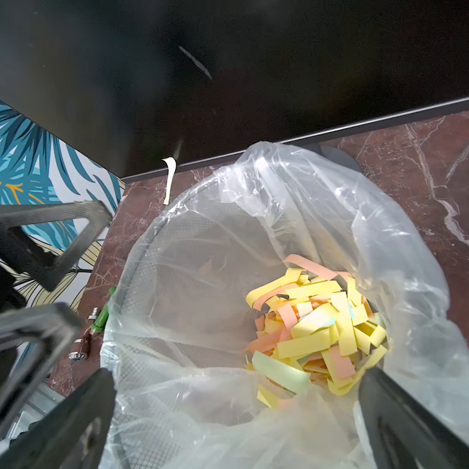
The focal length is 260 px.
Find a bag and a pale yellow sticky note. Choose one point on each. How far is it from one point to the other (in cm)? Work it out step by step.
Bag: at (280, 204), depth: about 22.6 cm
Pale yellow sticky note: at (326, 287), depth: about 34.9 cm
Difference across the image: about 12.3 cm
Depth difference = 34.9 - 22.6 = 12.3 cm
Total distance = sqrt(difference across the image^2 + depth difference^2) = sqrt(12.3^2 + 12.3^2) = 17.4 cm
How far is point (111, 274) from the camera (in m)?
0.70
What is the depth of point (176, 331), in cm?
27.0
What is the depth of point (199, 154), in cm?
39.1
